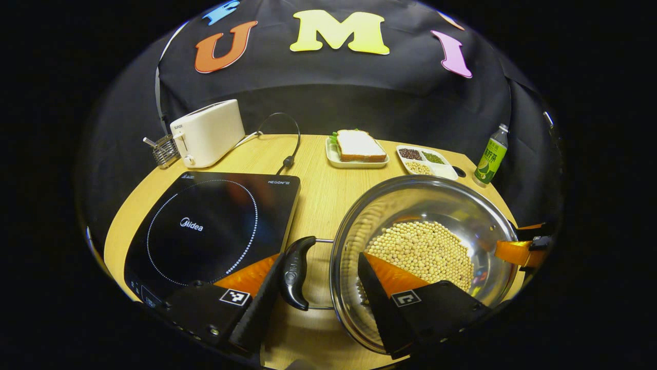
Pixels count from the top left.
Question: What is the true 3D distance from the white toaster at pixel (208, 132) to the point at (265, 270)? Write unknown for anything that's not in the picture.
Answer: 0.377 metres

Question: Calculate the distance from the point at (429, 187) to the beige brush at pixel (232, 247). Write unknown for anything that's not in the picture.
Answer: unknown

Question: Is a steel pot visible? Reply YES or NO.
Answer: YES

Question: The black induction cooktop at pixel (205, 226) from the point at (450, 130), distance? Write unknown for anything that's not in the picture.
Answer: 0.811 metres

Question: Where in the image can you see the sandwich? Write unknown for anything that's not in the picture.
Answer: (357, 149)

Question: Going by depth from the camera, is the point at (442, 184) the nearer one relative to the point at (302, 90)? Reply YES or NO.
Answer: YES

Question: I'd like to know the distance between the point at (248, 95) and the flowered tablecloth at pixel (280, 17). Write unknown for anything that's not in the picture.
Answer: unknown

